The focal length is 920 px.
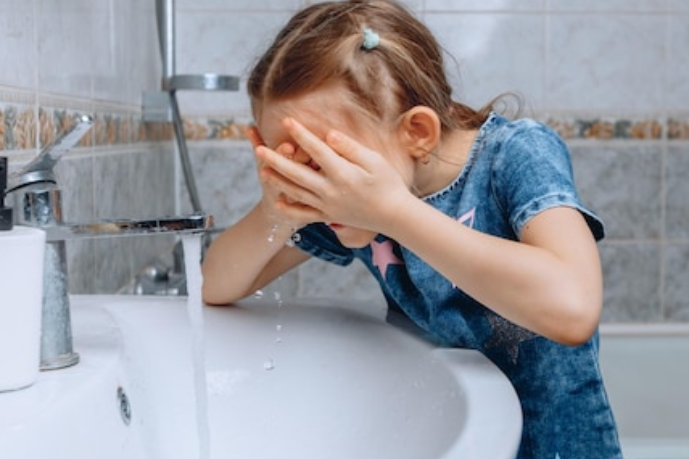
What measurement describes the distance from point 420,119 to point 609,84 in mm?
1271

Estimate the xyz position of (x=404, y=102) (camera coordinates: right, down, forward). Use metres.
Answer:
(0.05, -0.11, 0.77)

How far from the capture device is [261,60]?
2.60 ft

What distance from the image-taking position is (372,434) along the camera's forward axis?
0.67 meters

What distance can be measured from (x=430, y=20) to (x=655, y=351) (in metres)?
0.83

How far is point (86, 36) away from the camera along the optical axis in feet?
3.48

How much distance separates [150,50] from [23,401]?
3.55 ft

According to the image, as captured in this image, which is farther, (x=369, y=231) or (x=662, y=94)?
(x=662, y=94)

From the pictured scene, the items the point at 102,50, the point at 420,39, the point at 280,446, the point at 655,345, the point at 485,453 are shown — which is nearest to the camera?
the point at 485,453

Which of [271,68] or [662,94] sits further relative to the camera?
[662,94]

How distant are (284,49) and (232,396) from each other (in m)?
0.29

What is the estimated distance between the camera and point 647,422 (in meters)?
1.85

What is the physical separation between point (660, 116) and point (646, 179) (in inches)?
5.3

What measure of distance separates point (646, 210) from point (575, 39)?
1.29 feet

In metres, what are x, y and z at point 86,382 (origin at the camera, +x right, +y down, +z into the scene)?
(-0.16, 0.10, 0.59)

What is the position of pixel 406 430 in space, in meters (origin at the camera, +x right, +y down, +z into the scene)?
(0.04, 0.14, 0.63)

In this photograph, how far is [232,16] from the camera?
1863 millimetres

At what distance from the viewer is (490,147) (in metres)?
0.85

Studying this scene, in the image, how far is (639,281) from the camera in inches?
77.9

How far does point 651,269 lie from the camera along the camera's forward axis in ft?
6.50

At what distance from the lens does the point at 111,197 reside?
1.19m

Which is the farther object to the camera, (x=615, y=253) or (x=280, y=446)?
(x=615, y=253)

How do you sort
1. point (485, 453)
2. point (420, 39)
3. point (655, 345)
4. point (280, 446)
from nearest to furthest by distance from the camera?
1. point (485, 453)
2. point (280, 446)
3. point (420, 39)
4. point (655, 345)
